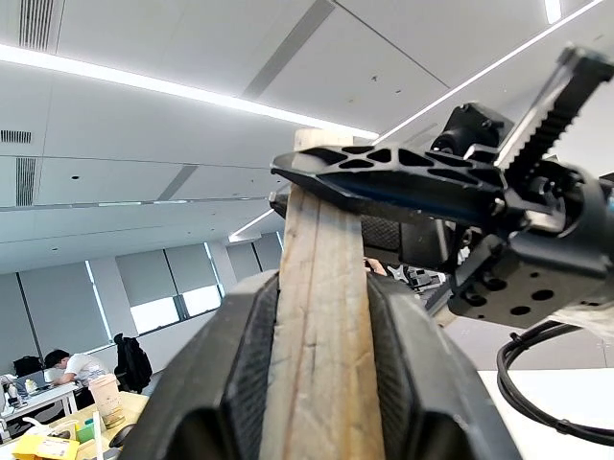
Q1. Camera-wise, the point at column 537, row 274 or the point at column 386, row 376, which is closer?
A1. The point at column 386, row 376 is nearer.

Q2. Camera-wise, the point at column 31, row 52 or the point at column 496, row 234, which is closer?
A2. The point at column 496, row 234 is nearer.

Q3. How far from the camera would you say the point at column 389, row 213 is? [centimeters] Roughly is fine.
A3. Maybe 12 centimeters.

